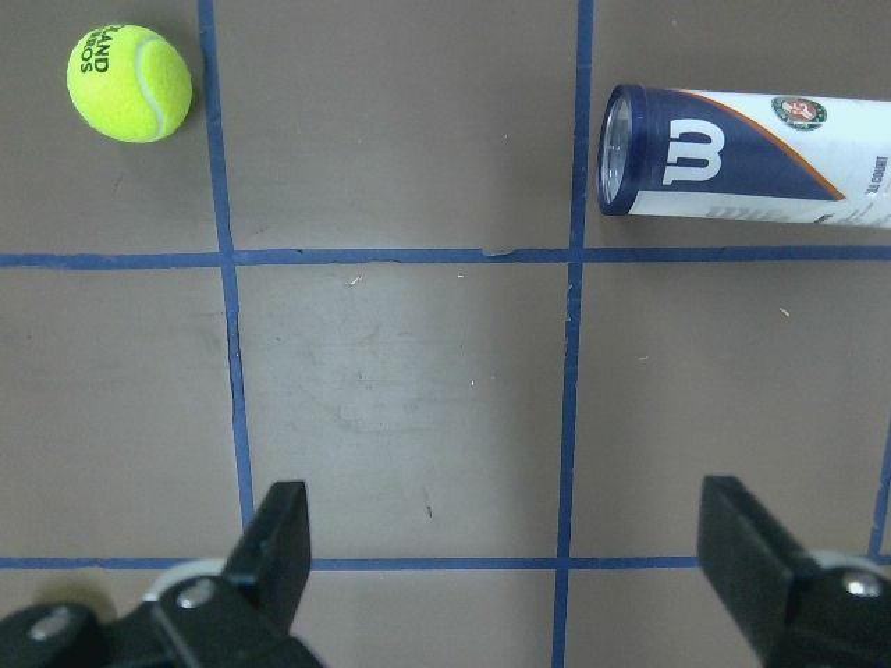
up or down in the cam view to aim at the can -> Up.
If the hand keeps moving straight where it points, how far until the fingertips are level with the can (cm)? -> ~21.5 cm.
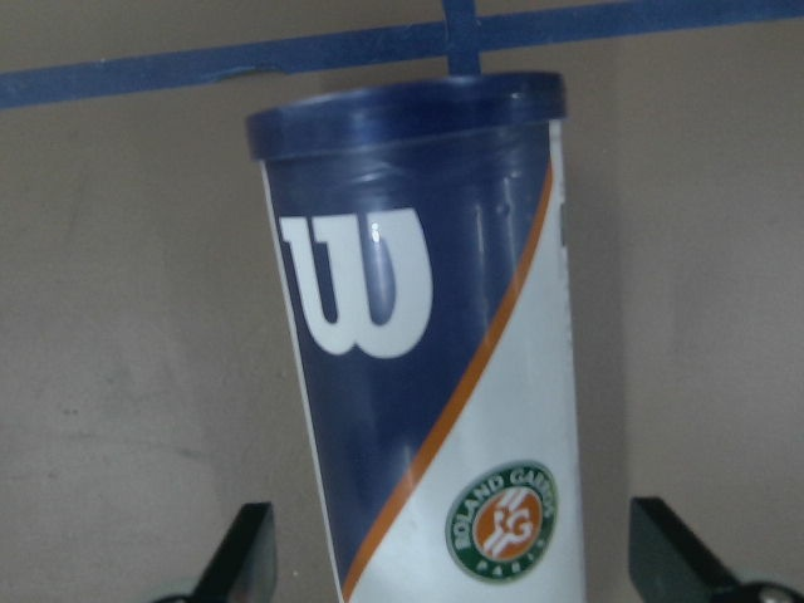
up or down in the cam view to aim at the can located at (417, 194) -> Up.
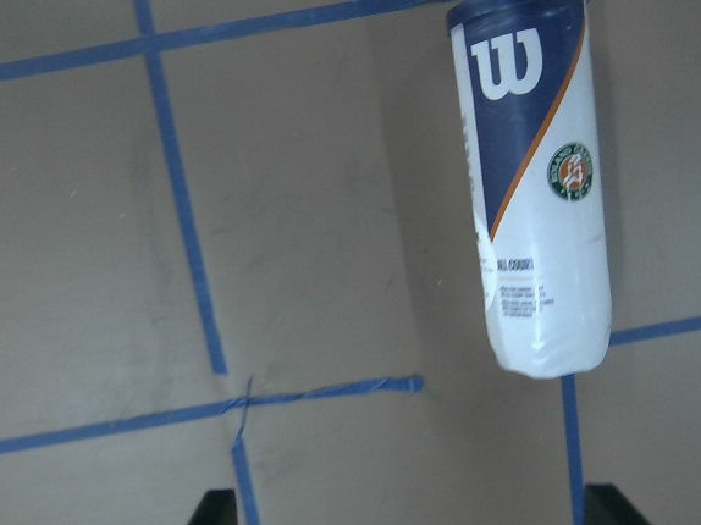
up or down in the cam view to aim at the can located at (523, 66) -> Up.
